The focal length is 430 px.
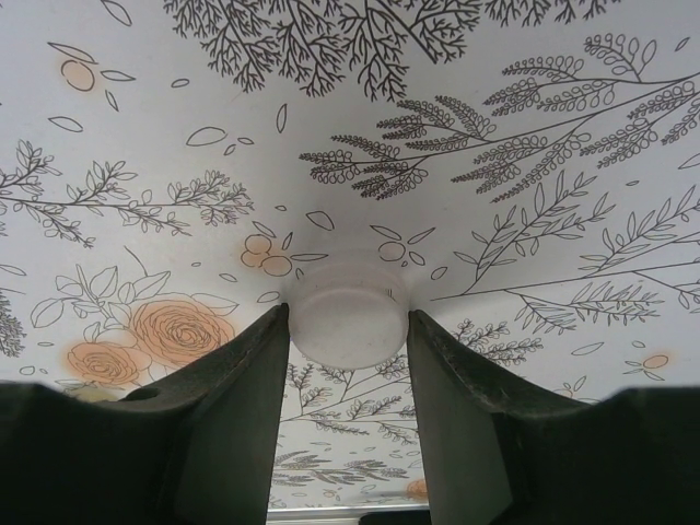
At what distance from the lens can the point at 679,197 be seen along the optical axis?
0.120m

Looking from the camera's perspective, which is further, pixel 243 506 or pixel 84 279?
pixel 84 279

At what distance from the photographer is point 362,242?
13.2 centimetres

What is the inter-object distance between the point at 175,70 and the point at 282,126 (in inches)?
1.10

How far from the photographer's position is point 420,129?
0.110m

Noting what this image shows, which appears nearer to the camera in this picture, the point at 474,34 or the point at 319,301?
the point at 474,34

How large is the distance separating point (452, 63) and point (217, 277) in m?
0.095

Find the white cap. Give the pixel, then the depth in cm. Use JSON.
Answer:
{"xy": [350, 324], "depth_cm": 13.7}

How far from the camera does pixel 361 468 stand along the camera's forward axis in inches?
8.65

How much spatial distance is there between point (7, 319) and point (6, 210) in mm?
53

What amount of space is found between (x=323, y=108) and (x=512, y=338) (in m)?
0.106

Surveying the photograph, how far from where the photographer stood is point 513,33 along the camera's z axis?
96mm

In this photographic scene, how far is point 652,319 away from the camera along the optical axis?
150 mm

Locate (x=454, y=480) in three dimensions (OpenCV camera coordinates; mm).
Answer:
(19, 41, 80)

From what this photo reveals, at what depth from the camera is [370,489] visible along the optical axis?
23.4 cm

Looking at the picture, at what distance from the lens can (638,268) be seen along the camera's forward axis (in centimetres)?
13.6

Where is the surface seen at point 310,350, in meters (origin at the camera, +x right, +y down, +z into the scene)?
(-0.014, 0.030, 0.145)
